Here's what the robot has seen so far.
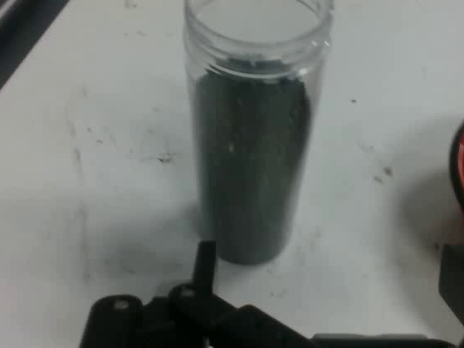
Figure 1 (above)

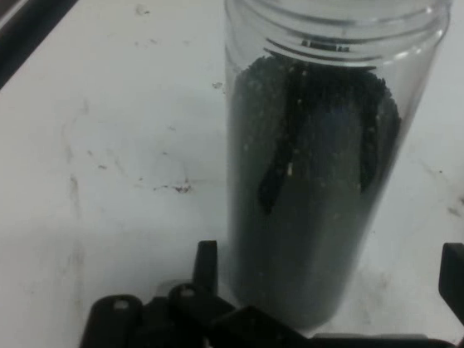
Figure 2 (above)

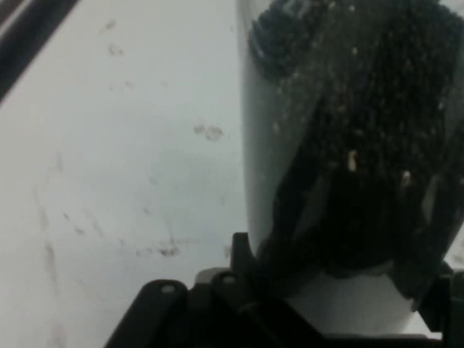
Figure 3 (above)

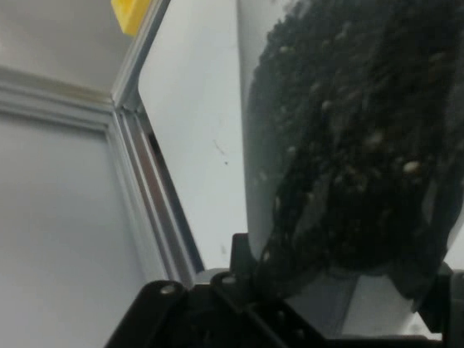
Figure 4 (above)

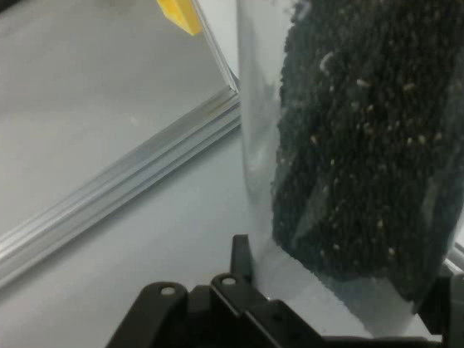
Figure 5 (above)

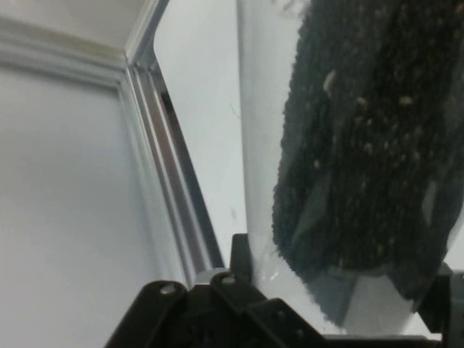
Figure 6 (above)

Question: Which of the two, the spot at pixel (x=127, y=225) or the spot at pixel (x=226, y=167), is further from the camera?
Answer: the spot at pixel (x=127, y=225)

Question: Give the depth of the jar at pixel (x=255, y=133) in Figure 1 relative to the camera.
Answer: 0.223 metres

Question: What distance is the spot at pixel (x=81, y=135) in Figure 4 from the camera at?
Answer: 0.968 metres

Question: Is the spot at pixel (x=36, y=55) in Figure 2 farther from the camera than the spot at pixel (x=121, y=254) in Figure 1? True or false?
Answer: true

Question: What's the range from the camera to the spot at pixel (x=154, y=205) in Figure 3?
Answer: 0.304 metres

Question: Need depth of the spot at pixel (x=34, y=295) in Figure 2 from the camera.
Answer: 0.259 metres

